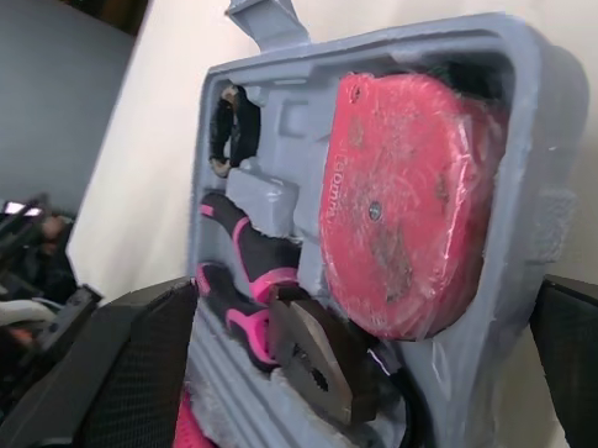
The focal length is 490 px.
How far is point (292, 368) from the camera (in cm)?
13.8
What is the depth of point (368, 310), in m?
0.110
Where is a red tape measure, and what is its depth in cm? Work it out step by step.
Position in the image: (406, 194)
Edges: (383, 338), (428, 77)
Apparent span = sqrt((428 - 383)**2 + (338 - 77)**2) = 265 px
True span ~ 5.4 cm
Distance = focal length * true span / apparent span = 490 * 5.4 / 265 = 10.0 cm
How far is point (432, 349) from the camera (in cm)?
10.8
